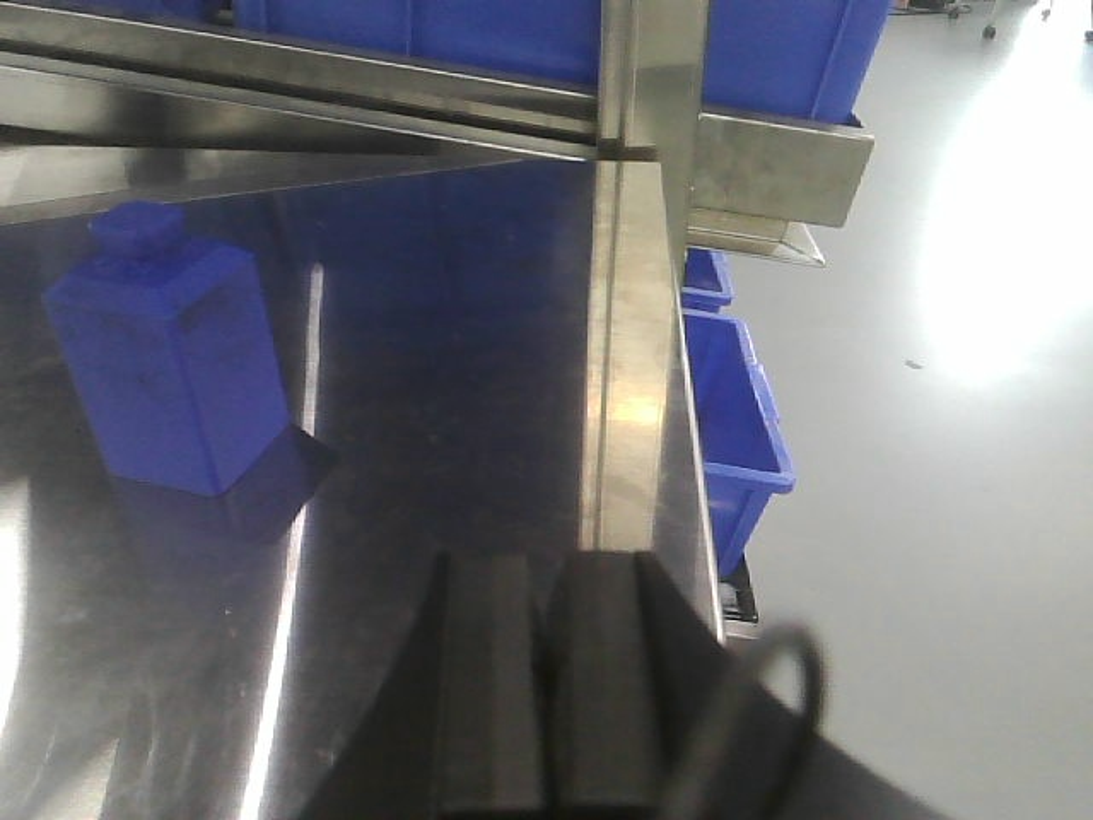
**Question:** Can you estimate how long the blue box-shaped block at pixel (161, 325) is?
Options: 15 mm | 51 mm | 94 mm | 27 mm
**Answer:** 94 mm

